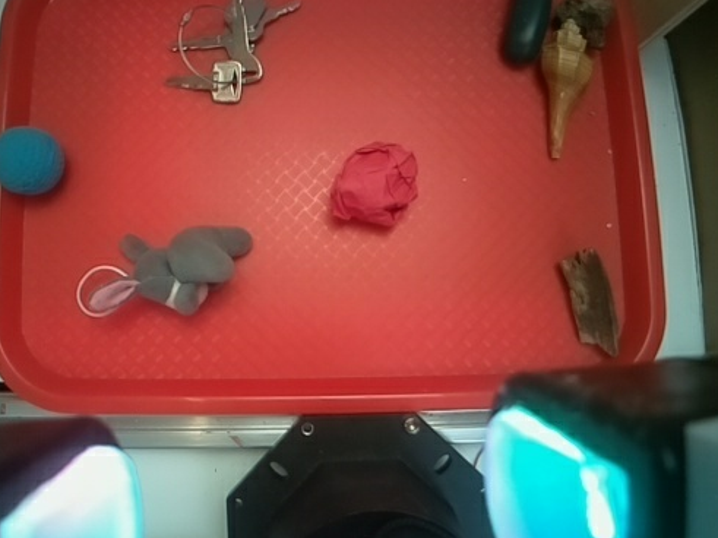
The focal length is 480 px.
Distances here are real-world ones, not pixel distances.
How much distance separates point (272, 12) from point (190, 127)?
9.5 centimetres

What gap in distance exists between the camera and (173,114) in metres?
0.303

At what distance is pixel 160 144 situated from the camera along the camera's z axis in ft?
0.986

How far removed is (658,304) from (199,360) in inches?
11.31

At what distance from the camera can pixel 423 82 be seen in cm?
32.1

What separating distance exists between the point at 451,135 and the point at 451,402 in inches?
6.65

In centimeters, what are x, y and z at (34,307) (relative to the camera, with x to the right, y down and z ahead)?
(-20.4, 2.4, 28.2)

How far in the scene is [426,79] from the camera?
1.053ft

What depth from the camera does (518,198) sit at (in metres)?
0.319

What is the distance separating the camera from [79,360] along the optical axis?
0.924 feet

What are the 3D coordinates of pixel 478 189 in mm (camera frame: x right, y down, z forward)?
(77, -51, 317)

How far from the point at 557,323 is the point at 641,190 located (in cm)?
10.0

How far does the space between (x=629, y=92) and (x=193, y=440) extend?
1.173 feet

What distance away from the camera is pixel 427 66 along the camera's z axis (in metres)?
0.322

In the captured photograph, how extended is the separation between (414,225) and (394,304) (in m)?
0.052

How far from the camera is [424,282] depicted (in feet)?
1.010

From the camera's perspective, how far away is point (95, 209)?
292 mm

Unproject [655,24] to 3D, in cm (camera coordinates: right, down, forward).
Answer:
(19.2, -15.7, 30.8)
